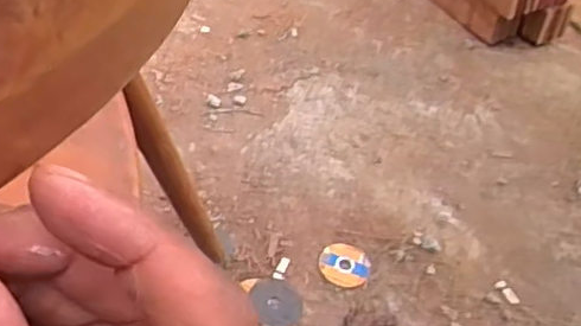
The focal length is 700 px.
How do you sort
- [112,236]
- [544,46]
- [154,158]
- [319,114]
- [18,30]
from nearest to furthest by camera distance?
[18,30]
[112,236]
[154,158]
[319,114]
[544,46]

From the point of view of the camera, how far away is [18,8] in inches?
4.32

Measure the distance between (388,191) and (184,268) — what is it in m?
0.892

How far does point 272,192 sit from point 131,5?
0.858 metres

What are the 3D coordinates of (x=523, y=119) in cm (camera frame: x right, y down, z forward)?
(36.8, -7.1, 116.0)

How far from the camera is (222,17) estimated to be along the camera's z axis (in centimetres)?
133.2

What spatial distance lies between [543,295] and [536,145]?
0.925 ft

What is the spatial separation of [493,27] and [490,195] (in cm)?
36.3

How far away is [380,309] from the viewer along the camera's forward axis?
0.871 meters

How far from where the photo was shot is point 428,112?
1157 mm

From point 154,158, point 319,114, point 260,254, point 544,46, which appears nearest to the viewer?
point 154,158

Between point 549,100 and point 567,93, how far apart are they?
0.039 m

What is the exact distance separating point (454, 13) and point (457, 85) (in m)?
0.187

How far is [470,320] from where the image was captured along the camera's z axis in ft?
2.882

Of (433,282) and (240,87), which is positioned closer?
(433,282)

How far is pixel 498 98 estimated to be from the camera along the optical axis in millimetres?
1188

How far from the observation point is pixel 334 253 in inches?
36.46

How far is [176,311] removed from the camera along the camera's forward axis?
13.7 cm

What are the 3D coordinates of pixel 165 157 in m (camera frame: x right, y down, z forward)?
(-0.133, -0.006, 0.742)

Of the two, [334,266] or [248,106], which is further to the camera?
[248,106]

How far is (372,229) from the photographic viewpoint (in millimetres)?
961

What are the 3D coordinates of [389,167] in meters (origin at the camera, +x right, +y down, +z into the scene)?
(0.144, 0.006, 1.054)
